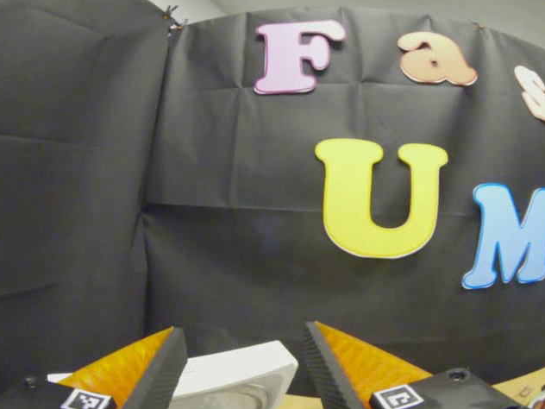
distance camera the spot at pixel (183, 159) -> Roughly 774 mm from the viewpoint.
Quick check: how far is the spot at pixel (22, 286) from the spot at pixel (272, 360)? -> 586 mm or so.
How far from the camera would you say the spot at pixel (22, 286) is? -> The spot at pixel (22, 286) sits about 400 mm away.
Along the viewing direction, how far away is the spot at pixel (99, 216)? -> 622 mm, roughly.
